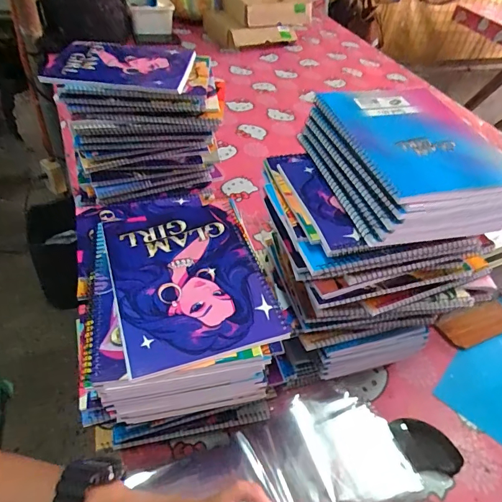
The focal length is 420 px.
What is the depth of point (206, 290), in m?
0.426
